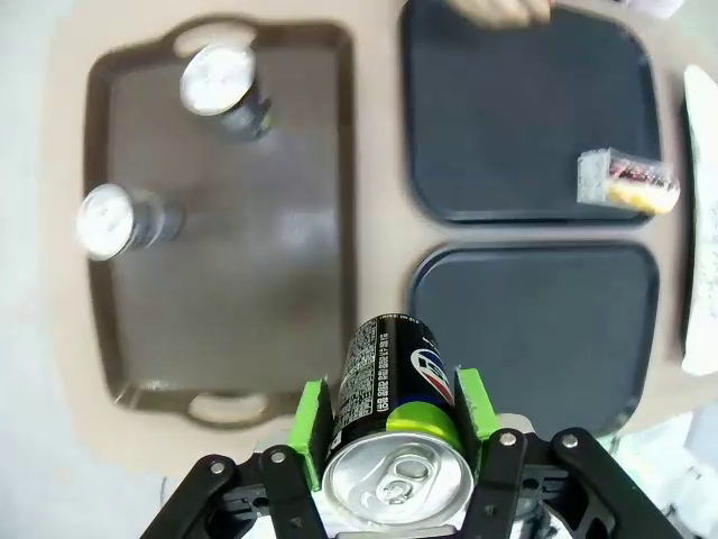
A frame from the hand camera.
Q: which one closer to camera, pixel <221, 224> or the can at pixel <393, 375>?
A: The can at pixel <393, 375>
Q: Quick one: depth of pixel <398, 122>?
A: About 386 mm
Q: I'd like the distance from the camera to pixel <338, 167>.
A: About 386 mm
Q: Verify: pixel <571, 444> has smaller depth from the camera than pixel <578, 272>.
A: Yes
Q: What depth would a depth sensor at the camera report for pixel <158, 184>?
A: About 375 mm
